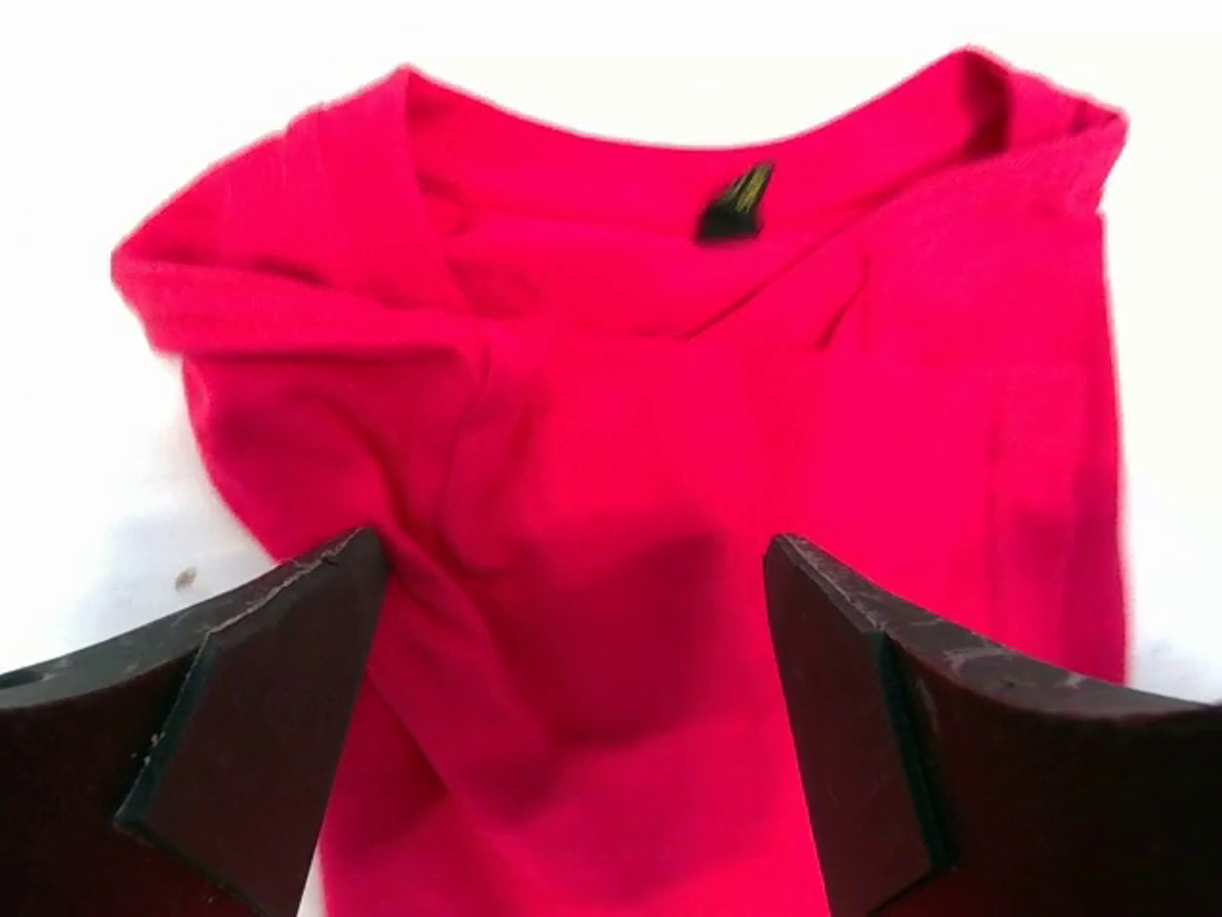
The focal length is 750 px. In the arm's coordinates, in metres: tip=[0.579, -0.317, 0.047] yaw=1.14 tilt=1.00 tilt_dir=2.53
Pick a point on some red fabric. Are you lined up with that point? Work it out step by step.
Red fabric: at (451, 323)
Going straight down, the gripper lands at: (559, 548)
Gap right in the picture ≈ -0.024 m
Gap up in the picture ≈ 0.044 m
Picture right, in the arm's axes = (cos(yaw), sin(yaw)) = (cos(1.14), sin(1.14)) = (0.418, 0.909)
Picture up, in the arm's axes = (-sin(yaw), cos(yaw)) = (-0.909, 0.418)
Move = gap right × picture right + gap up × picture up = -0.024 × (0.418, 0.909) + 0.044 × (-0.909, 0.418) = (-0.050, -0.003) m
Goal = tip + move = (0.579, -0.317) + (-0.050, -0.003) = (0.529, -0.320) m
Length of the move = √((-0.050)² + (-0.003)²) = 0.050 m
Lined up (within 0.02 m)? 0.050 ≥ 0.02, so no
